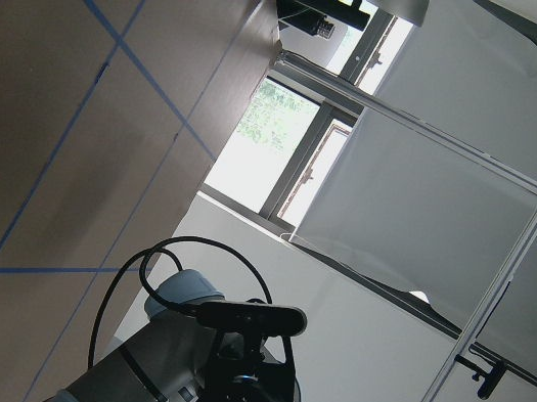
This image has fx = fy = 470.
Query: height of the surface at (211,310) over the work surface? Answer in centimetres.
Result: ~35.2 centimeters
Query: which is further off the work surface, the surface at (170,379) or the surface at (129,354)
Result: The surface at (170,379)
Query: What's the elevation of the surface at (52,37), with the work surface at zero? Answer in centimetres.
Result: ~0.0 centimeters
